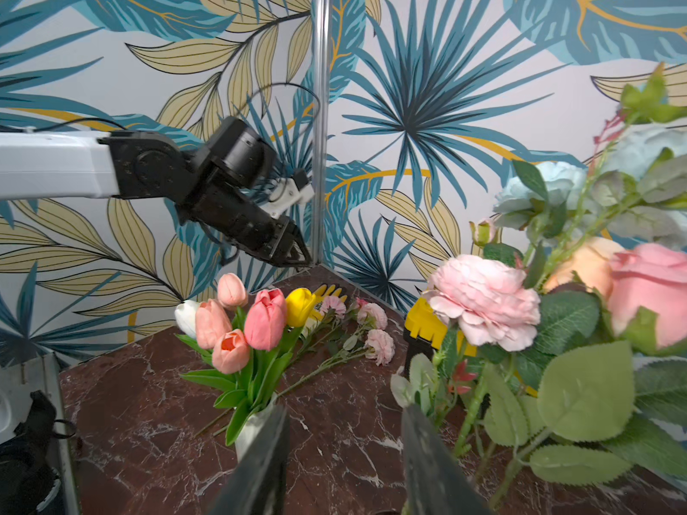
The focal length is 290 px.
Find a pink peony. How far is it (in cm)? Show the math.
Location: (476, 292)
Edges: (472, 344), (493, 260)
Span in the image = √((493 − 472)² + (344 − 260)²) = 87 px
True span ≈ 5.7 cm
Depth = focal length × true span / span in the image = 290 × 5.7 / 87 = 19.0 cm
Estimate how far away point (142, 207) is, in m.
0.657
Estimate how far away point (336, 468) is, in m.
0.480
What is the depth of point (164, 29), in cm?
57.3
